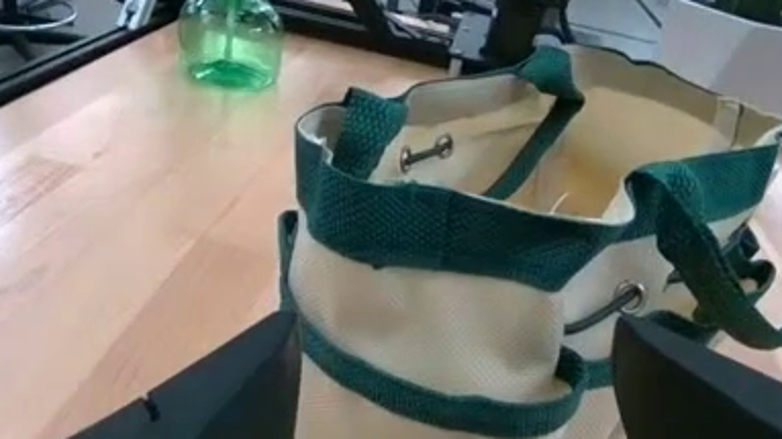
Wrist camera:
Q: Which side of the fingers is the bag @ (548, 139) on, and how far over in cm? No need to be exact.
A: 5 centimetres right
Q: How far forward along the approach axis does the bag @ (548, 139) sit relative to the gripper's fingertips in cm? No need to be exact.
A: approximately 18 centimetres
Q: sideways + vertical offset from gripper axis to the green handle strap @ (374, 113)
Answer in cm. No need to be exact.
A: 2 centimetres left and 2 centimetres up
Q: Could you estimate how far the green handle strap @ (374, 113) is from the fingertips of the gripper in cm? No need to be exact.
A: approximately 10 centimetres
